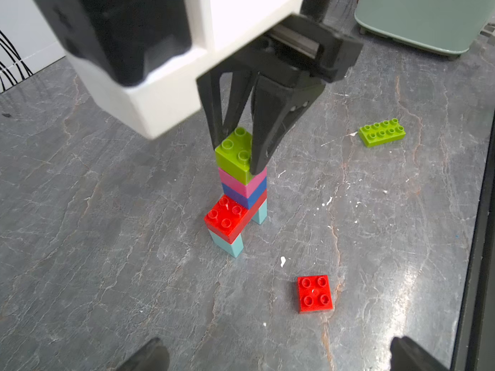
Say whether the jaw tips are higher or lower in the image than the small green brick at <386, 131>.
lower
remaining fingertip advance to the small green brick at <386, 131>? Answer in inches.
12 inches
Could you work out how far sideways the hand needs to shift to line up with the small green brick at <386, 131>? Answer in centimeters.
right 16 centimeters
